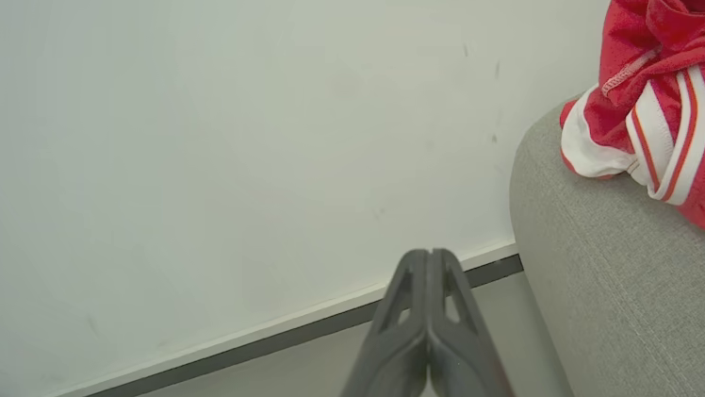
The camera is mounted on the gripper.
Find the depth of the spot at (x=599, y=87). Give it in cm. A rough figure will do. Approx. 32 cm.
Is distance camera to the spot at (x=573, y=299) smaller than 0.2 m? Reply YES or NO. NO.
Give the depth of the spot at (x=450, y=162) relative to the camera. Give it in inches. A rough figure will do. Approx. 26 in.
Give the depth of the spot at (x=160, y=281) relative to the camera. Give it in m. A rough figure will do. Approx. 0.82 m.
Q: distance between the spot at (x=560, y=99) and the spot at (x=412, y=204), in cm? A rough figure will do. Approx. 26 cm.
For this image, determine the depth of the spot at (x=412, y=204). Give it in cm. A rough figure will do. Approx. 70 cm.
